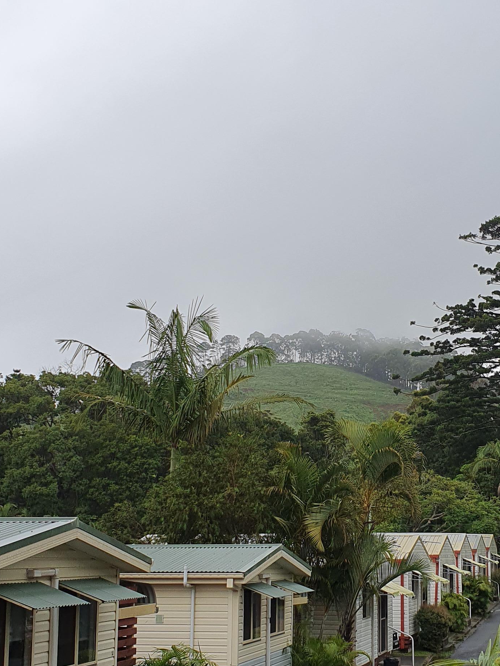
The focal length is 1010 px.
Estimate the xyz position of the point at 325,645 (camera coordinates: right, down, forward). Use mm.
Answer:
(1659, 6938, 21913)

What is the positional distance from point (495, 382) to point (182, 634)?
155ft

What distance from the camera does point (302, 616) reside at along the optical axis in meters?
24.8

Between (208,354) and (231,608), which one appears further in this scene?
(208,354)

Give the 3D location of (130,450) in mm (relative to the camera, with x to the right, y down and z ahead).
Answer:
(-5542, 5538, 47700)

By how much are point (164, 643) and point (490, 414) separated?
153 feet

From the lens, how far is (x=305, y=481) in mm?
24328

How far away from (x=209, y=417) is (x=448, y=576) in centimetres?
2438

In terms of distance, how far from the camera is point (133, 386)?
2554 centimetres

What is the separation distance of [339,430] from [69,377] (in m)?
33.7

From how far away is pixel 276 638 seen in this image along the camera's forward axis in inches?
817

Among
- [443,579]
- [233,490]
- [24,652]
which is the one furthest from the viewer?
[443,579]

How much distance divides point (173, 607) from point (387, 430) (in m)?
8.40

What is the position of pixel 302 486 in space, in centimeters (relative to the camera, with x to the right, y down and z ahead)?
(127, 373, 2431)

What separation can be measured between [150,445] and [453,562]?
15.1 meters

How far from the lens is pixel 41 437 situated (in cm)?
4851

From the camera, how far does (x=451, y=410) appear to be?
206 ft

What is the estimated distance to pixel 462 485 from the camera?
59.7 meters

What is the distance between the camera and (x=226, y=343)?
65.1 meters

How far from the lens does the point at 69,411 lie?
5515 centimetres

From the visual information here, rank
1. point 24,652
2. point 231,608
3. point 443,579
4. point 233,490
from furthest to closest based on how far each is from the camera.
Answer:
point 443,579
point 233,490
point 231,608
point 24,652

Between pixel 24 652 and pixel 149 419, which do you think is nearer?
pixel 24 652
